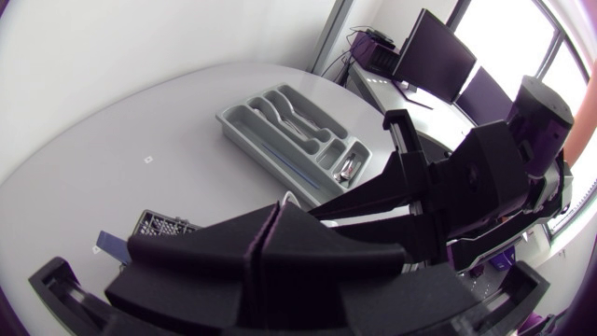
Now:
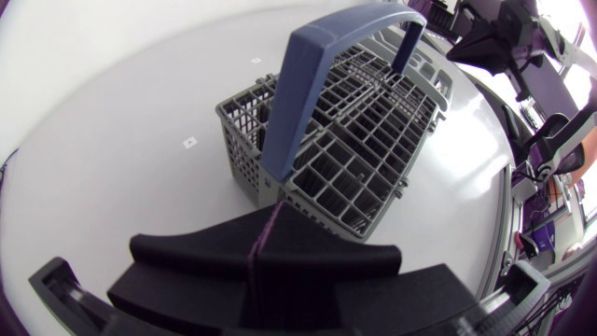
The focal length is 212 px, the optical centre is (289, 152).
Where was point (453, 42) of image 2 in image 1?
[398, 84]
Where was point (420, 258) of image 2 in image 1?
out of view
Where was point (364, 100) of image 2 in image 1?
hidden
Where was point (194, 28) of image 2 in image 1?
[110, 104]
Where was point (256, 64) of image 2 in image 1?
[147, 165]
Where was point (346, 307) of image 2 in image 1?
on the gripper
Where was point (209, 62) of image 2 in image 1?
[112, 159]
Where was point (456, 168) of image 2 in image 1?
hidden
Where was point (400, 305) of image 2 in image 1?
on the gripper
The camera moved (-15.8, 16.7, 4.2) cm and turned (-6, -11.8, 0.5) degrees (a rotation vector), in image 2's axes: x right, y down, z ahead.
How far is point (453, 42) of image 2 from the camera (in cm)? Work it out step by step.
Same point in image 1: (398, 84)
Lens distortion: too large to triangulate
Depth by eye ≈ 97.1 cm
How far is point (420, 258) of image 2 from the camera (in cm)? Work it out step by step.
Same point in image 1: out of view, so can't triangulate
Depth by eye ≈ 22.3 cm
